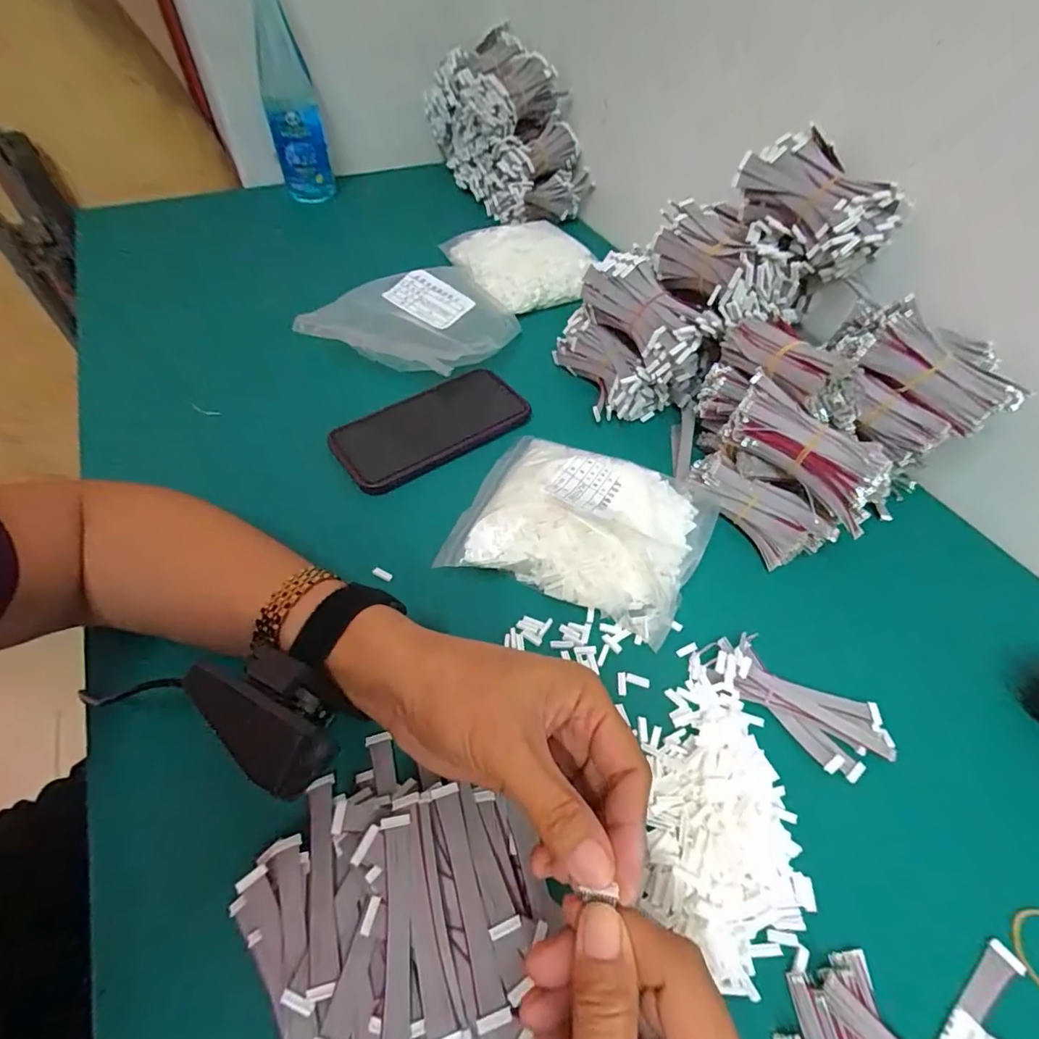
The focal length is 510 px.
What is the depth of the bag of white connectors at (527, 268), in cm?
58.3
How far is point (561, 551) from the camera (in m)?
0.330
